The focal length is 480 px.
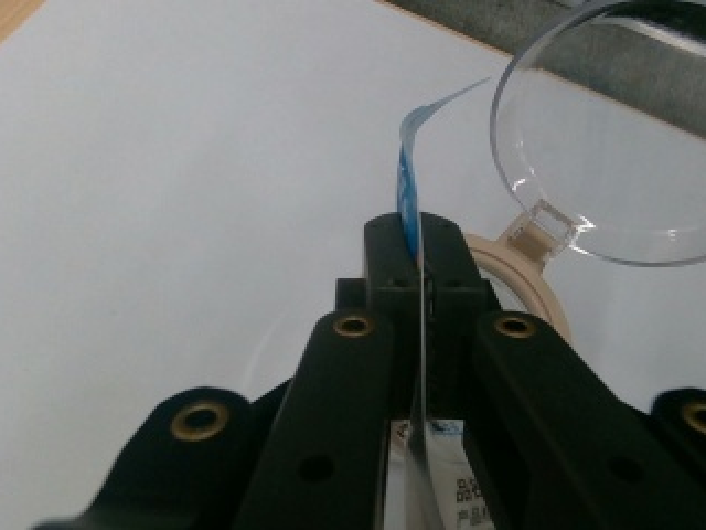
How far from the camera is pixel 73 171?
27.3cm

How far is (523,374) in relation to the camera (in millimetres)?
66

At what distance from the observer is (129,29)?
0.31 metres

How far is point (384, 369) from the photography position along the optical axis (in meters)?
0.07

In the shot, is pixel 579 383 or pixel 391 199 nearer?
pixel 579 383

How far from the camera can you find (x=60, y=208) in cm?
26.4

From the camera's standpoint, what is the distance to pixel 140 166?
0.28 m

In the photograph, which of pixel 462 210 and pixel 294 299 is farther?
pixel 462 210

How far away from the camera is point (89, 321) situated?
24.3 centimetres

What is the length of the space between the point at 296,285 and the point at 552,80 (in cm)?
16.5

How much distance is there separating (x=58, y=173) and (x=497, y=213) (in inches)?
9.90

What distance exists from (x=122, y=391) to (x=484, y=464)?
206 millimetres

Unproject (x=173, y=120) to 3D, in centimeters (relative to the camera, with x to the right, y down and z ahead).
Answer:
(-10.7, -8.6, 29.1)

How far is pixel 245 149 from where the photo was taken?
288mm

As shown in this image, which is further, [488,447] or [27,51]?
[27,51]

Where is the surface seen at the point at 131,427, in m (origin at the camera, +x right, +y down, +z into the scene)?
(-0.103, 0.075, 0.226)

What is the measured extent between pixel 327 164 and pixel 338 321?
8.58 inches
